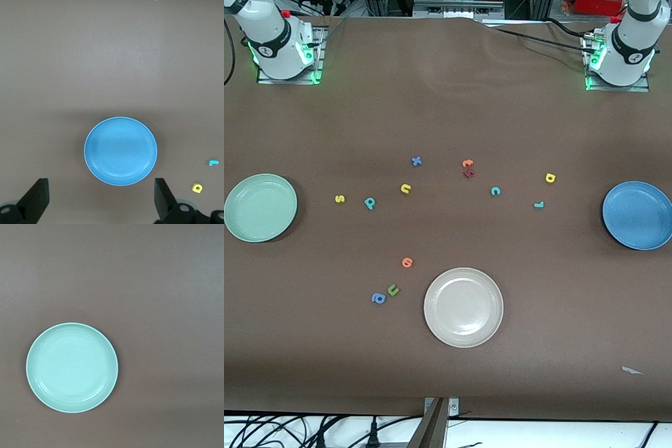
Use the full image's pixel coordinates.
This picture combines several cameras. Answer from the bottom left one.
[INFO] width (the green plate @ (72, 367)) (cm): 20.0
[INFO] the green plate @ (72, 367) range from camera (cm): 57.0
